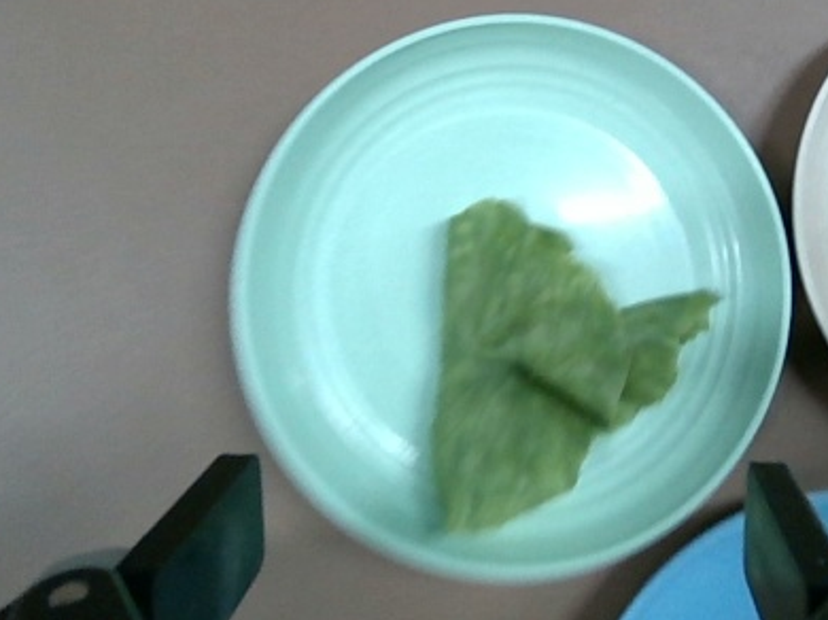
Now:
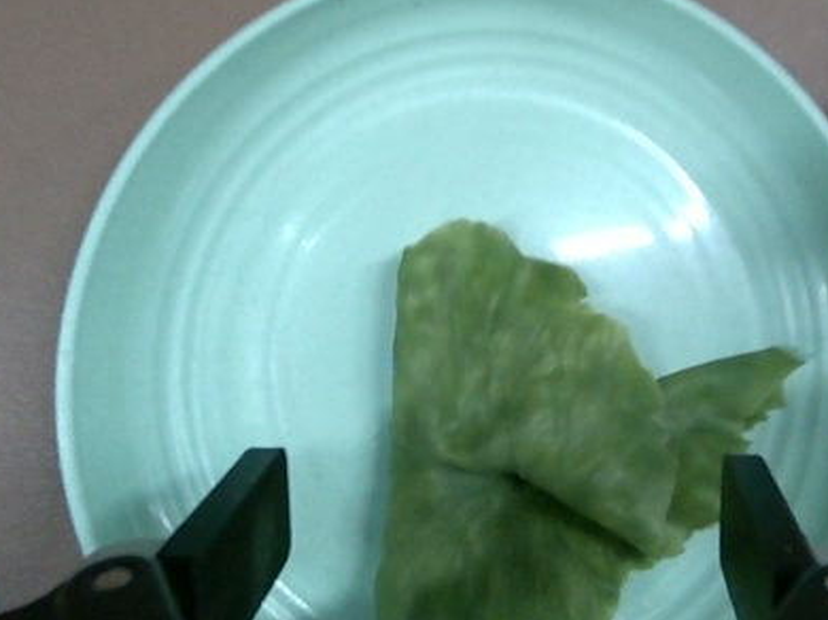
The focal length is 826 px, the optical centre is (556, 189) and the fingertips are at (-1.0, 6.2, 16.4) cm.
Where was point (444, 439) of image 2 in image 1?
[476, 340]
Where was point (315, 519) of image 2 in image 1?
[391, 389]
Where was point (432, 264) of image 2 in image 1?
[469, 228]
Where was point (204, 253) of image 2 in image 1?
[318, 217]
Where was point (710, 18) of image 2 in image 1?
[664, 62]
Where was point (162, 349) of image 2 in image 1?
[295, 278]
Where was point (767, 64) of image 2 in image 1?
[703, 95]
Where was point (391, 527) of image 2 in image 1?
[442, 395]
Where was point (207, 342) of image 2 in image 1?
[321, 275]
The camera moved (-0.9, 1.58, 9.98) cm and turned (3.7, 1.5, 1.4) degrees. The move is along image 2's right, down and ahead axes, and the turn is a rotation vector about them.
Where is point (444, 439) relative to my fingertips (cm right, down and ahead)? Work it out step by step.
Same point in image 1: (476, 340)
Lens distortion: small
Corrected for the turn = (476, 340) rotated by (-3.7, -1.5, -1.4) degrees = (457, 399)
Disparity in y = 399 − 439 = -40 px
Pixels from centre = 399 − 189 = 210 px
Depth = (focal length × move down − pixels from centre × move ahead) ÷ disparity = (826 × 1.58 − 210 × 9.98) ÷ (-40) = (1305.08 − 2095.8) ÷ (-40) = -790.72 ÷ (-40) = 19.8 cm
Right of the camera = (x − centre x) × depth ÷ focal length = (444 − 556) × 19.8 ÷ 826 = -2.7 cm
Down from the camera = (y − centre y) × depth ÷ focal length = (439 − 189) × 19.8 ÷ 826 = 6.0 cm
Offset = (right, down, depth) − fingertips = (-2.7, 6.0, 19.8) − (-1.0, 6.2, 16.4) = (-1.7, -0.2, 3.4) cm
Between the fingers? no
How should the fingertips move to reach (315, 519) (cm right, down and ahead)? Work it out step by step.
Same point in image 1: (391, 389)
Lens distortion: small
Corrected for the turn = (391, 389) rotated by (-3.7, -1.5, -1.4) degrees = (371, 452)
Disparity in y = 452 − 519 = -67 px
Pixels from centre = 452 − 189 = 263 px
Depth = (focal length × move down − pixels from centre × move ahead) ÷ disparity = (826 × 1.58 − 263 × 9.98) ÷ (-67) = (1305.08 − 2624.74) ÷ (-67) = -1319.66 ÷ (-67) = 19.7 cm
Right of the camera = (x − centre x) × depth ÷ focal length = (315 − 556) × 19.7 ÷ 826 = -5.7 cm
Down from the camera = (y − centre y) × depth ÷ focal length = (519 − 189) × 19.7 ÷ 826 = 7.9 cm
Offset = (right, down, depth) − fingertips = (-5.7, 7.9, 19.7) − (-1.0, 6.2, 16.4) = (-4.7, 1.7, 3.3) cm
Between the fingers? no
